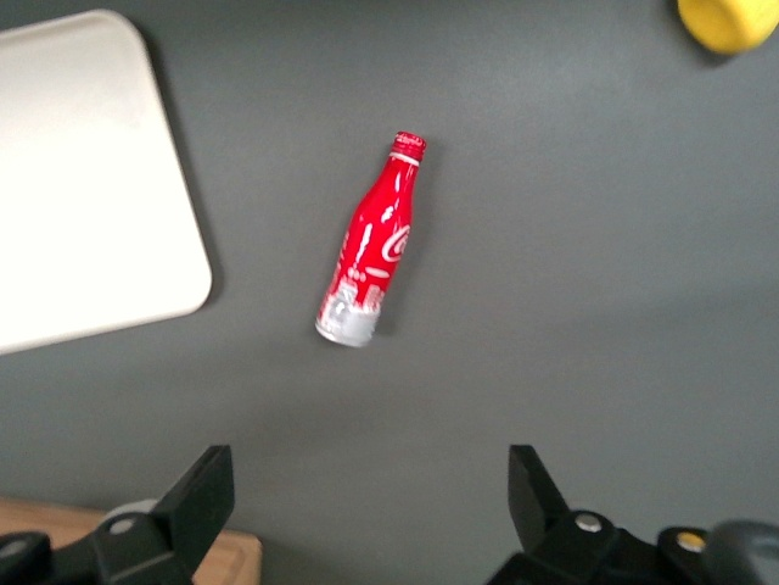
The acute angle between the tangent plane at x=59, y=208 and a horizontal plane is 0 degrees.
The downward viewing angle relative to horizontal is 78 degrees.
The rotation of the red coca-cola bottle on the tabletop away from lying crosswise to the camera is 70 degrees.
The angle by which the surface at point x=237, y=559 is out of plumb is 1 degree.
